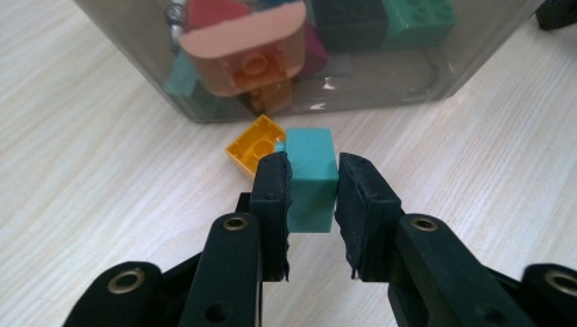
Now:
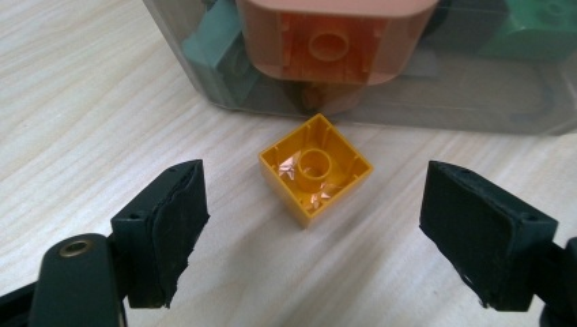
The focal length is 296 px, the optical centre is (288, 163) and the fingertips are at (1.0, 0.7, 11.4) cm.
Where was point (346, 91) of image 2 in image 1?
[279, 96]
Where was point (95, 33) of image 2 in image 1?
[96, 82]
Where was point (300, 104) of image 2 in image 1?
[252, 109]
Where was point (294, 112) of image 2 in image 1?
[250, 116]
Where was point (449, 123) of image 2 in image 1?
[363, 104]
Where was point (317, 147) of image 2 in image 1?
[267, 138]
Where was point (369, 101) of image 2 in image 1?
[303, 99]
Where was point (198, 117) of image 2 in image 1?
[182, 132]
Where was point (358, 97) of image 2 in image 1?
[292, 97]
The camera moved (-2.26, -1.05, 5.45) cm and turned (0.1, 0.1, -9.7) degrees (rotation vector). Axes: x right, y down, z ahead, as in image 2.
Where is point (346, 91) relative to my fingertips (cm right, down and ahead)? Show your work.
In image 1: (279, 96)
Lens distortion: small
Without the rotation = (279, 96) rotated by (-0.1, -0.1, 9.7) degrees = (290, 96)
Shift in x = 290 - 346 = -56 px
Pixels from centre = 290 - 288 = 2 px
Depth = (focal length × move right - pixels from centre × move ahead) / shift = (296 × (-2.26) - 2 × 5.45) / (-56) = (-668.96 - 10.9) / (-56) = -679.86 / (-56) = 12.1 cm
Right of the camera = (x - centre x) × depth / focal length = (346 - 288) × 12.1 / 296 = 2.4 cm
Down from the camera = (y - centre y) × depth / focal length = (91 - 163) × 12.1 / 296 = -2.9 cm
Offset = (right, down, depth) - fingertips = (2.4, -2.9, 12.1) - (1.0, 0.7, 11.4) = (1.4, -3.6, 0.7) cm
Between the fingers? no
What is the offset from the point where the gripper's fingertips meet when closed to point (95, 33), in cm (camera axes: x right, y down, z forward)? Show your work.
In image 1: (96, 82)
Lens distortion: small
Without the rotation = (96, 82) rotated by (-0.1, -0.1, 9.7) degrees = (112, 51)
Shift in y = 51 - 33 = 18 px
Pixels from centre = 51 - 163 = -112 px
Depth = (focal length × move down - pixels from centre × move ahead) / shift = (296 × (-1.05) - (-112) × 5.45) / 18 = (-310.8 - (-610.4)) / 18 = 299.6 / 18 = 16.6 cm
Right of the camera = (x - centre x) × depth / focal length = (95 - 288) × 16.6 / 296 = -10.8 cm
Down from the camera = (y - centre y) × depth / focal length = (33 - 163) × 16.6 / 296 = -7.3 cm
Offset = (right, down, depth) - fingertips = (-10.8, -7.3, 16.6) - (1.0, 0.7, 11.4) = (-11.8, -8.0, 5.2) cm
Between the fingers? no
